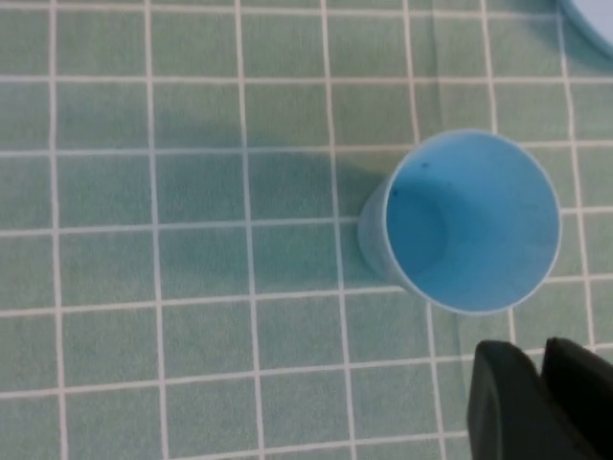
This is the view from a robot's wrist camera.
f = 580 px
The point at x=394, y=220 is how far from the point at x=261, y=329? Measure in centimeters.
10.5 cm

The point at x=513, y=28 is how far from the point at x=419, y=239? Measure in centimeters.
15.6 cm

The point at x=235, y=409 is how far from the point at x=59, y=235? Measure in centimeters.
14.1 cm

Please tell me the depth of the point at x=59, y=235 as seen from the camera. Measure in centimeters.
33.2 cm

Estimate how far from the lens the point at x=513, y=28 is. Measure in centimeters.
38.7 cm

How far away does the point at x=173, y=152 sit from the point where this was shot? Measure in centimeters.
34.7 cm

